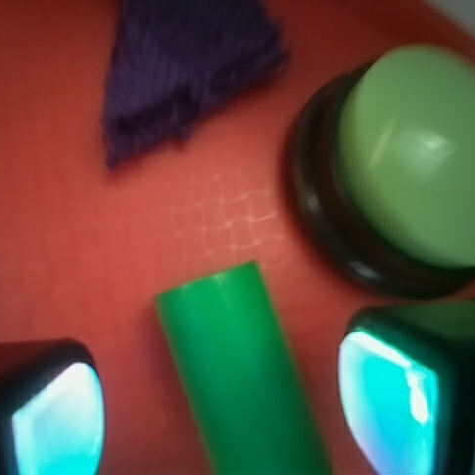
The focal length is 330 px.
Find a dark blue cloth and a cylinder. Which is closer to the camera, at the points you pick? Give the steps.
Dark blue cloth: pixel (185, 69), depth ~ 12.3 cm
Cylinder: pixel (238, 376), depth ~ 9.1 cm
Comparison: 9.1 < 12.3
Closer to the camera: cylinder
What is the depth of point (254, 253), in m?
0.12
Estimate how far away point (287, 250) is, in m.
0.12
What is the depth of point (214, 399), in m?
0.09
